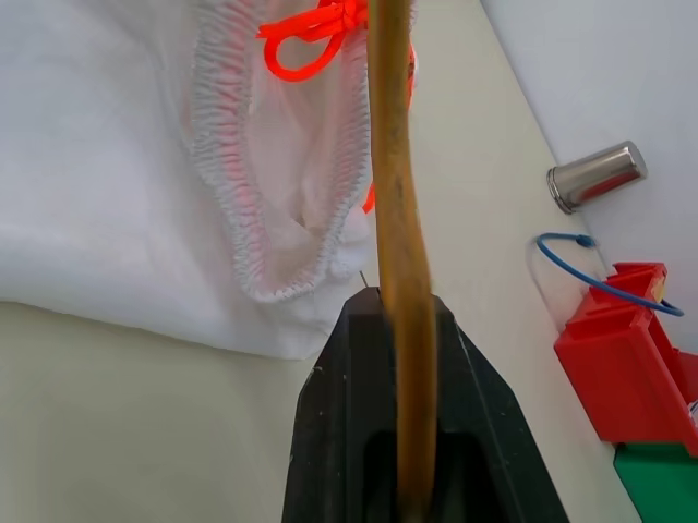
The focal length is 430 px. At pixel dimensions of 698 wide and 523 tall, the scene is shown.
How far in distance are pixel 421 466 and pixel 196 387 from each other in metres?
0.133

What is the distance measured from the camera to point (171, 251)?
16.2cm

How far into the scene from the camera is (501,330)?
351mm

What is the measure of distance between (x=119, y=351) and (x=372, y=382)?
0.126 meters

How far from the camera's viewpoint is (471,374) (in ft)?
0.213

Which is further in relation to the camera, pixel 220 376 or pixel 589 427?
pixel 589 427

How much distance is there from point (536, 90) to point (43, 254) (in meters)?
0.584

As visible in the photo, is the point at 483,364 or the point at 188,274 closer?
the point at 483,364

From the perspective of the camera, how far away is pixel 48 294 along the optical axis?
0.459ft

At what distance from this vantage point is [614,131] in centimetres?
50.9

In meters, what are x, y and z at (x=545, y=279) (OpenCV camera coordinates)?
(0.203, 0.019, 0.432)

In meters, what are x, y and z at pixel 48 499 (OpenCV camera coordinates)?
(-0.090, 0.073, 0.130)

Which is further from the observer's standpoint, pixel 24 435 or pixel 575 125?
pixel 575 125

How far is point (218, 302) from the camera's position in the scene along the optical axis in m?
0.168

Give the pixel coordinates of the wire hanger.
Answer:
[393,162]

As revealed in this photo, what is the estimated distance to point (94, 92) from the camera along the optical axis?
0.174 metres

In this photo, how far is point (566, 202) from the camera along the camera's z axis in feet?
1.681

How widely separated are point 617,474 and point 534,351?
153 millimetres
